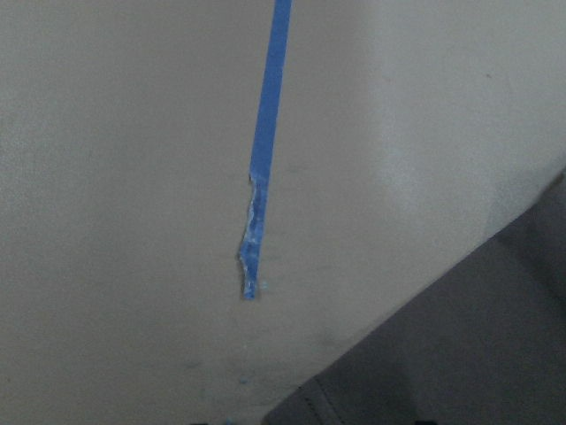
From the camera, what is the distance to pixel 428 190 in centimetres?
20.3

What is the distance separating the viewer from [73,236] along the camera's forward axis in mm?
180

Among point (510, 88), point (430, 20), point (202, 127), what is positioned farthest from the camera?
point (430, 20)

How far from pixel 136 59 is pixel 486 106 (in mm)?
196

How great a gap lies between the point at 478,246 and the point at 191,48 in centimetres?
18.5

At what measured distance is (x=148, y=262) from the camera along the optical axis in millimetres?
177

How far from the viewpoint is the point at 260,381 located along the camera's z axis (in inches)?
6.29

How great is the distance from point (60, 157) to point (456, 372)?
0.671ft

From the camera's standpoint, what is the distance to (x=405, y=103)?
8.92 inches

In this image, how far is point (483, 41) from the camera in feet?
0.83

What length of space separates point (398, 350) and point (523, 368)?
0.06 meters

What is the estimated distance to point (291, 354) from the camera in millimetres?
165

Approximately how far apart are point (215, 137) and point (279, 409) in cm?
12.9

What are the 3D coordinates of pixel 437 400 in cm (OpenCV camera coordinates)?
(6.3, 7.6, 16.8)

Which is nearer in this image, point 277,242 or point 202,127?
point 277,242

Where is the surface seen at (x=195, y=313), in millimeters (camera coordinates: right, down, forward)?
(-36, 41, 169)

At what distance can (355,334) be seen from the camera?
171mm

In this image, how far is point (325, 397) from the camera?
16.0cm

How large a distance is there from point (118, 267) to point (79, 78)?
0.11m

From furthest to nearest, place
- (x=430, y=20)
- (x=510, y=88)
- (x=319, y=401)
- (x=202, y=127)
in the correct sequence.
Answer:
(x=430, y=20) > (x=510, y=88) > (x=202, y=127) > (x=319, y=401)

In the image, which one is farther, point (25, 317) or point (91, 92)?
point (91, 92)

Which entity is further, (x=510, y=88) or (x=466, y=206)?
(x=510, y=88)

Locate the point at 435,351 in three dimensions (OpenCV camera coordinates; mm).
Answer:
(65, 58, 175)
